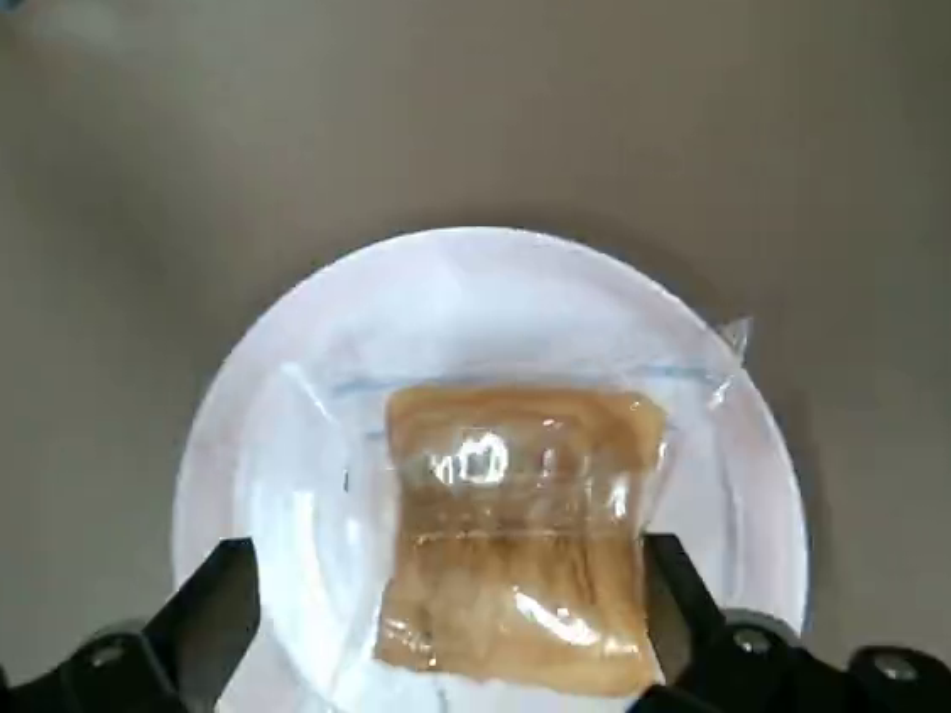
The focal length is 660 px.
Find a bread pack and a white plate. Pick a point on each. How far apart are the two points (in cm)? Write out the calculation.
Bread pack: pixel (516, 536), depth ≈ 17.2 cm
White plate: pixel (271, 391), depth ≈ 21.5 cm
Offset across the image ≈ 8.6 cm
Depth offset = 21.5 - 17.2 = 4.3 cm
Total distance = sqrt(offset across the image^2 + depth offset^2) = sqrt(8.6^2 + 4.3^2) = 9.6 cm
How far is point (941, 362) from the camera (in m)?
0.191
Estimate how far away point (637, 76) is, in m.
0.210
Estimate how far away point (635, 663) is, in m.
0.164
